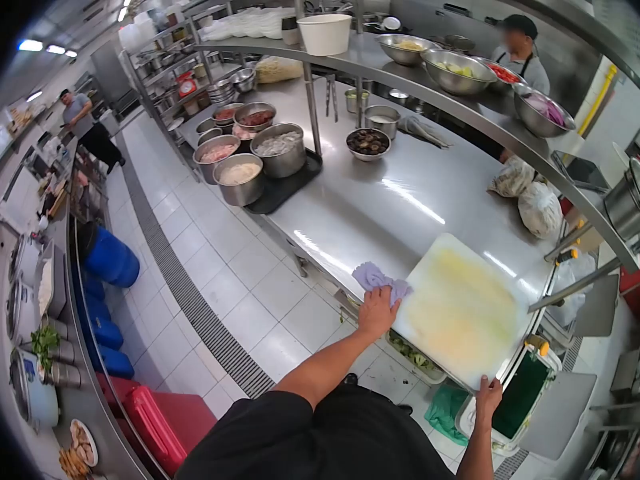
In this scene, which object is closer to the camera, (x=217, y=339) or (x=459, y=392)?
(x=459, y=392)

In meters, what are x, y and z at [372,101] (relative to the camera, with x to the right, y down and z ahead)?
(0.242, -0.685, 1.054)

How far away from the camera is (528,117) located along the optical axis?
0.294 m

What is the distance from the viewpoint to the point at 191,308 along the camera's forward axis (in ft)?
5.221

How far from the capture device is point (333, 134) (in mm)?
1036

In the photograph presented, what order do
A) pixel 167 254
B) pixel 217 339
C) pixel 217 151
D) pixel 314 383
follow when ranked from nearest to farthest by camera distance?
pixel 314 383 < pixel 217 151 < pixel 217 339 < pixel 167 254

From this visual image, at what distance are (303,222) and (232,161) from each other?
37.4 centimetres

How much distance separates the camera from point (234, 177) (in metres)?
0.875

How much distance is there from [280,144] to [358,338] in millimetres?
693

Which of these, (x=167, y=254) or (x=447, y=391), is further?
(x=167, y=254)

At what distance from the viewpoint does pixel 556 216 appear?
2.053ft

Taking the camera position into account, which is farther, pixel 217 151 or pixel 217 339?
pixel 217 339

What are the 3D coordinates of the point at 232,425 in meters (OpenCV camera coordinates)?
(-0.106, 0.210, 0.210)

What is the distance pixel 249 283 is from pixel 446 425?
4.838 ft

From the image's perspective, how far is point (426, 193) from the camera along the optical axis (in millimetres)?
927

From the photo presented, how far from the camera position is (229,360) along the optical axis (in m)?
1.388

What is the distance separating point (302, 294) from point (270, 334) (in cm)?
33.9

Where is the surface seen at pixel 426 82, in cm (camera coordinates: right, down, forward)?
(22.0, -34.2, 41.3)

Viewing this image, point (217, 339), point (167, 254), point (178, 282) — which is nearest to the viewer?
point (217, 339)

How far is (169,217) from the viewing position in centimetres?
210.0

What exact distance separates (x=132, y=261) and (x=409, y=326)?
2.110 meters

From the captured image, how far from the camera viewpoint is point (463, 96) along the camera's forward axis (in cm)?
37.9

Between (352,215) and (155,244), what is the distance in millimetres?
2029
